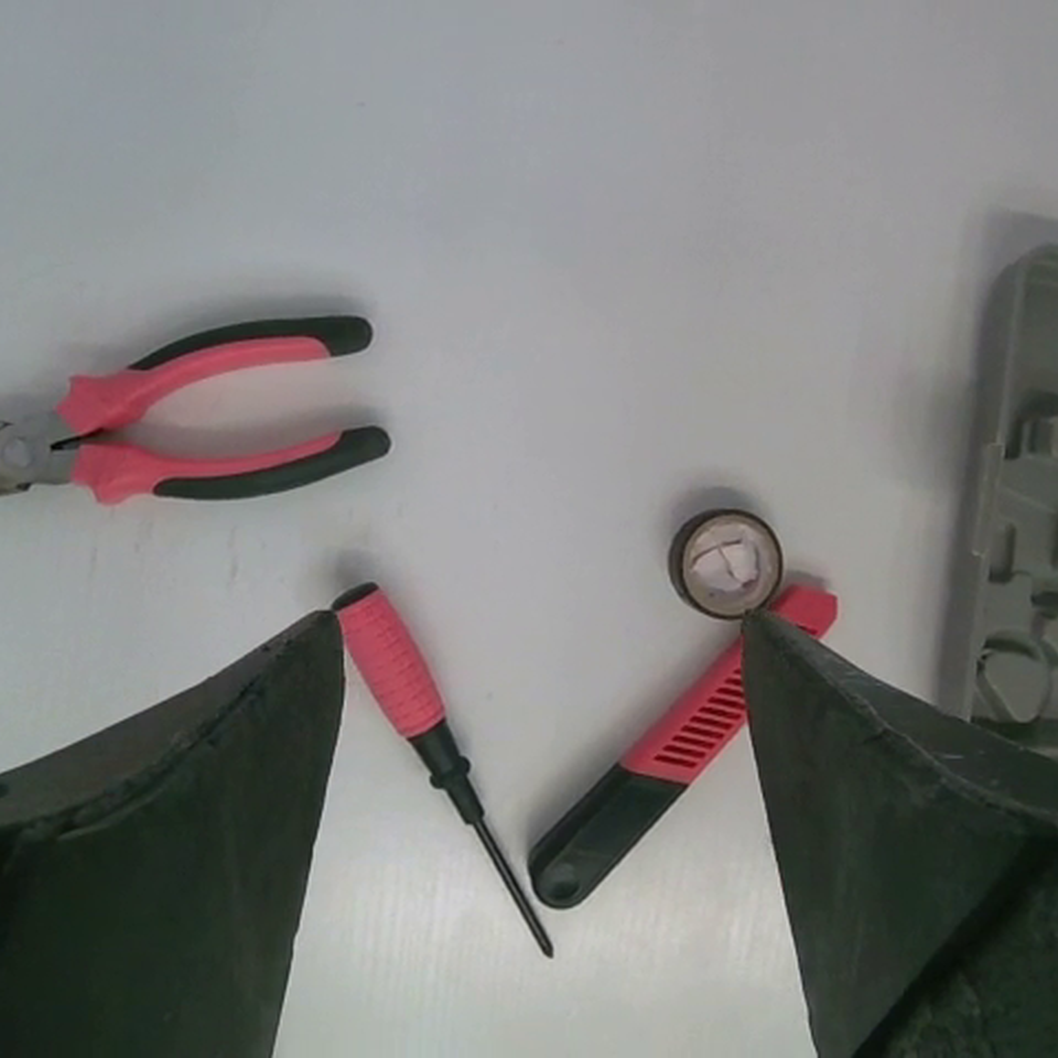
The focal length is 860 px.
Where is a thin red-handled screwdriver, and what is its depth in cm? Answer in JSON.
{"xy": [382, 649], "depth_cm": 30.0}
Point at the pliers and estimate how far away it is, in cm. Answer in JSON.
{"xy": [58, 446], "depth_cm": 29.0}
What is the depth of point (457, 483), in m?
0.322
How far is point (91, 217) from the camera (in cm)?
30.2
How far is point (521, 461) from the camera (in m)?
0.325
